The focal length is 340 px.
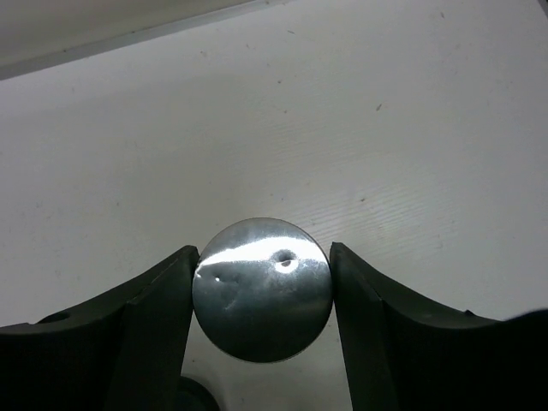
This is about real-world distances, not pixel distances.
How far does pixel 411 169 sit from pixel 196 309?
0.239 metres

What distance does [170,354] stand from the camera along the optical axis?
11.0 cm

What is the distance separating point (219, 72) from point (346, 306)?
11.02 inches

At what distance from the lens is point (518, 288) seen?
0.269 metres

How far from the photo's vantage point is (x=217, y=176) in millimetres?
302

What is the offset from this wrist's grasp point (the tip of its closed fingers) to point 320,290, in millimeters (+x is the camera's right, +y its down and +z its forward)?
(22, 11, -25)

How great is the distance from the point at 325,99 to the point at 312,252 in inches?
8.80

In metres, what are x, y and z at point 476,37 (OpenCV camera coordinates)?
(0.196, -0.167, 0.325)

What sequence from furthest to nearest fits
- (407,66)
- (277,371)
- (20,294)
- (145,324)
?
(407,66), (20,294), (277,371), (145,324)

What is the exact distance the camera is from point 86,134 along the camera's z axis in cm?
31.9

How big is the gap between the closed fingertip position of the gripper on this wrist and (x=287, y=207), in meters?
0.146

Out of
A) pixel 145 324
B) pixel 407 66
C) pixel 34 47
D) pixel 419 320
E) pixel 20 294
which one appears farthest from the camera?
pixel 34 47

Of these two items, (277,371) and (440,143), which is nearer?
(277,371)

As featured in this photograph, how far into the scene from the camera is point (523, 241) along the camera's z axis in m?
0.277

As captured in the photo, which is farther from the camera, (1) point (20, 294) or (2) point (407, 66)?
(2) point (407, 66)

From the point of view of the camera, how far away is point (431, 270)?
0.902ft

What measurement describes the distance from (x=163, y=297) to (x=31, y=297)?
25.8cm

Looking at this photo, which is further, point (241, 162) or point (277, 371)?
point (241, 162)

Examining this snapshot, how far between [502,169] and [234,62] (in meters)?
0.266

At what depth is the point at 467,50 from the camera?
0.322m

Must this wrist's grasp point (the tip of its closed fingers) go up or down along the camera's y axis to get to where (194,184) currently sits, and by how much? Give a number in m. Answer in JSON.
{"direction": "up", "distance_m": 0.041}

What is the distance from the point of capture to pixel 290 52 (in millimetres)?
329

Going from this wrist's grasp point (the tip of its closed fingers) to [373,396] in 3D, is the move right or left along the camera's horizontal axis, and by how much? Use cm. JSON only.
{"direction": "right", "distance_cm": 3.0}

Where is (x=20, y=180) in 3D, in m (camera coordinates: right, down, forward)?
(-0.239, -0.026, 0.311)

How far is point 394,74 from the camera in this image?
1.045 feet

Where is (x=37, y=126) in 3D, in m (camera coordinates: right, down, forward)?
(-0.232, -0.080, 0.323)

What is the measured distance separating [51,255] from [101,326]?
277mm
